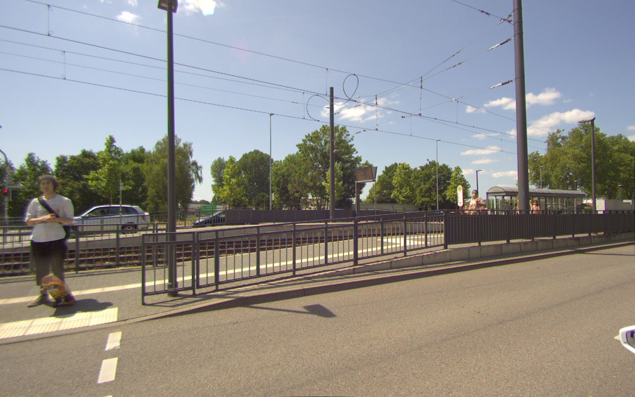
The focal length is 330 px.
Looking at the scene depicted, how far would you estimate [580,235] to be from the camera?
1210 centimetres

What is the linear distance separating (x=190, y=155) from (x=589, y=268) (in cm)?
5994

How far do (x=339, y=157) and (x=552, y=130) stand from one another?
4676cm

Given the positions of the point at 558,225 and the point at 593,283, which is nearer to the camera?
the point at 593,283

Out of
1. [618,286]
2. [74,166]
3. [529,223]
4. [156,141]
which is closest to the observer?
[618,286]

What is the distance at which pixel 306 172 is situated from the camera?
62607 millimetres

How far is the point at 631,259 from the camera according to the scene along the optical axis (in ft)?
29.0

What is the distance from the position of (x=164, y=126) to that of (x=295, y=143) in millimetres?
52833

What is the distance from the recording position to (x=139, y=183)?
55663mm

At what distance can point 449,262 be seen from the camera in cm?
746

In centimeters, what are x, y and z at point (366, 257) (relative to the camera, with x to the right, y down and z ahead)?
(101, 118, 704)

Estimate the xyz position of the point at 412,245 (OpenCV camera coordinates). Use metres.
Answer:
(2.17, 1.00, 7.61)

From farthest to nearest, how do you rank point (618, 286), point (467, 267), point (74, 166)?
point (74, 166), point (467, 267), point (618, 286)

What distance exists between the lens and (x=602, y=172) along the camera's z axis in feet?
211

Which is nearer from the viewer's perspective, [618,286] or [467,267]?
[618,286]

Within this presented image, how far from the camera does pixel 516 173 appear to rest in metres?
11.1

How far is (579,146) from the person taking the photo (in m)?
67.2

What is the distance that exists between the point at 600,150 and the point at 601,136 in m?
2.85

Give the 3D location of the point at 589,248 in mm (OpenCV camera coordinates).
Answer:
(8883, 1516, 10741)

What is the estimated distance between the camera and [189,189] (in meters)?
59.2

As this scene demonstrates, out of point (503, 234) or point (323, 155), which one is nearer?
point (503, 234)

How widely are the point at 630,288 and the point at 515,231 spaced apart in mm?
4308

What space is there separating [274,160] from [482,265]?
61.0m
